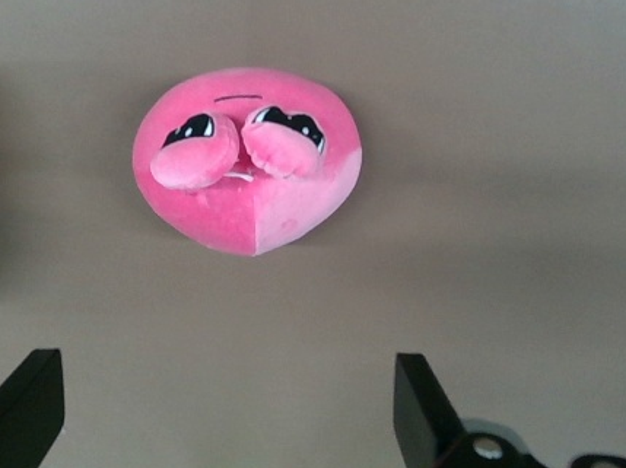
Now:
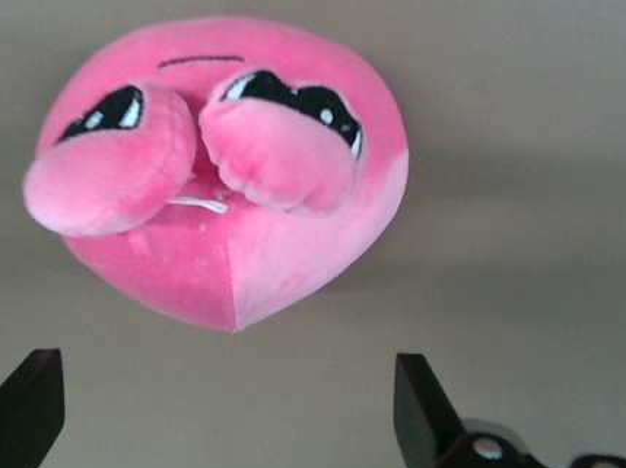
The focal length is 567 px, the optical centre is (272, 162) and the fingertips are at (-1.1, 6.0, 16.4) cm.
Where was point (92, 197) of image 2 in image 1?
[193, 169]
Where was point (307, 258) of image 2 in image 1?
[296, 210]
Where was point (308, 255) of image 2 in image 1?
[297, 208]
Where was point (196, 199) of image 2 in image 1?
[237, 173]
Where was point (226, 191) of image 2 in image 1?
[254, 169]
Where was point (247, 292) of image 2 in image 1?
[262, 228]
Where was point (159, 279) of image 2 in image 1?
[212, 221]
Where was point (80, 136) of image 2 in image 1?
[183, 139]
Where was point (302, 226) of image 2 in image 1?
[294, 190]
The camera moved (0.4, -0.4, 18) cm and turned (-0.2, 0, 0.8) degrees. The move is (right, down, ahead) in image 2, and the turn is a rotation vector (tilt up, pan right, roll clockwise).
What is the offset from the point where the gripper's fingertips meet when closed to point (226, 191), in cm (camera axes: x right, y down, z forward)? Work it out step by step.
Match in image 1: (254, 169)
Lens distortion: small
Without the rotation = (254, 169) rotated by (0.2, 0, -0.8) degrees = (254, 167)
Disparity in x = 254 − 226 = 28 px
Pixels from centre = 254 − 272 = -18 px
Depth = (focal length × move right − pixels from centre × move ahead) / disparity = (567 × 0.4 − (-18) × 18) / 28 = (226.8 − (-324)) / 28 = 550.8 / 28 = 19.7 cm
Right of the camera = (x − centre x) × depth / focal length = (226 − 272) × 19.7 / 567 = -1.6 cm
Down from the camera = (y − centre y) × depth / focal length = (191 − 162) × 19.7 / 567 = 1.0 cm
Offset = (right, down, depth) − fingertips = (-1.6, 1.0, 19.7) − (-1.1, 6.0, 16.4) = (-0.5, -5.0, 3.3) cm
Between the fingers? no
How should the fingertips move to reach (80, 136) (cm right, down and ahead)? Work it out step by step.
Match in image 1: (183, 139)
Lens distortion: small
Without the rotation = (183, 139) rotated by (0.2, 0, -0.8) degrees = (183, 138)
Disparity in x = 183 − 80 = 103 px
Pixels from centre = 183 − 272 = -89 px
Depth = (focal length × move right − pixels from centre × move ahead) / disparity = (567 × 0.4 − (-89) × 18) / 103 = (226.8 − (-1602)) / 103 = 1828.8 / 103 = 17.8 cm
Right of the camera = (x − centre x) × depth / focal length = (80 − 272) × 17.8 / 567 = -6.0 cm
Down from the camera = (y − centre y) × depth / focal length = (136 − 162) × 17.8 / 567 = -0.8 cm
Offset = (right, down, depth) − fingertips = (-6.0, -0.8, 17.8) − (-1.1, 6.0, 16.4) = (-4.9, -6.8, 1.4) cm
Between the fingers? no
